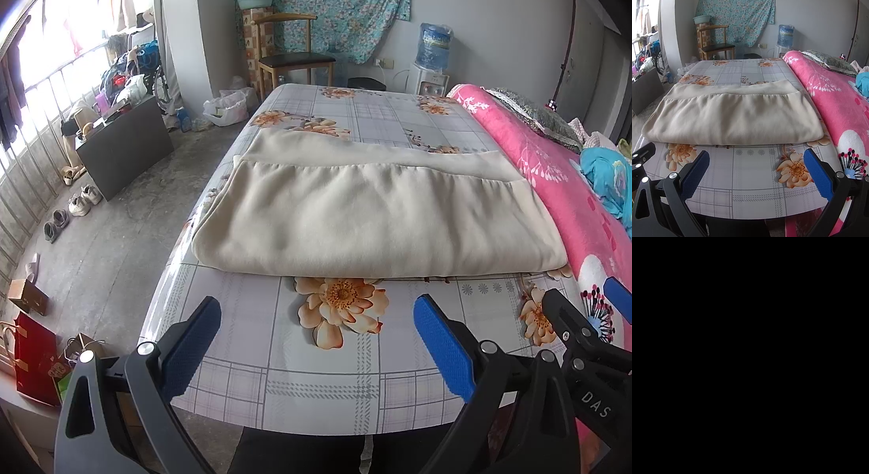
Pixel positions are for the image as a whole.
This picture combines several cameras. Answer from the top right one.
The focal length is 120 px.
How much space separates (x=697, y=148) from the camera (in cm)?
25.5

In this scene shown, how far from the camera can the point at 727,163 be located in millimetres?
233

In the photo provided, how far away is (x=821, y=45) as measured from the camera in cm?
160.0

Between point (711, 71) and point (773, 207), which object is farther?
point (711, 71)

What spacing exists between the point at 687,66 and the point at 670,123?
1.57 meters

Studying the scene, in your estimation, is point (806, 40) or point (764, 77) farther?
point (806, 40)

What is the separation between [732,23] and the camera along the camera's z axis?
1445 mm

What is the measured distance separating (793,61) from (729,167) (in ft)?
2.33

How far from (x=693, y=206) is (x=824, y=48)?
103.40 inches

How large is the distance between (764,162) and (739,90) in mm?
228

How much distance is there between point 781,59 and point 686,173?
0.81m

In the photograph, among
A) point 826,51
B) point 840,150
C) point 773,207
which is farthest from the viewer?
point 826,51

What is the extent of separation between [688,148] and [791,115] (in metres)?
0.28

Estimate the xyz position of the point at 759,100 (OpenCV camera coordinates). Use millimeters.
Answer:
(23, -49, 316)

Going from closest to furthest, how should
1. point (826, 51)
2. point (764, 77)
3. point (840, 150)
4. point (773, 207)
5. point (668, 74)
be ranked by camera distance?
point (773, 207)
point (840, 150)
point (764, 77)
point (668, 74)
point (826, 51)

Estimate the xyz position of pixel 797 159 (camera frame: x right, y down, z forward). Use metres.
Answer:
(0.103, 0.093, 0.236)

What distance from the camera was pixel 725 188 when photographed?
0.641ft

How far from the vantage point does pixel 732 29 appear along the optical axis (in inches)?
60.04

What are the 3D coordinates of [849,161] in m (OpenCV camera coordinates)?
(0.247, 0.109, 0.197)

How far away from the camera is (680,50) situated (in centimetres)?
128.3

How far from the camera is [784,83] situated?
15.39 inches

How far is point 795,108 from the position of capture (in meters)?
0.32

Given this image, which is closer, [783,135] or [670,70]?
[783,135]
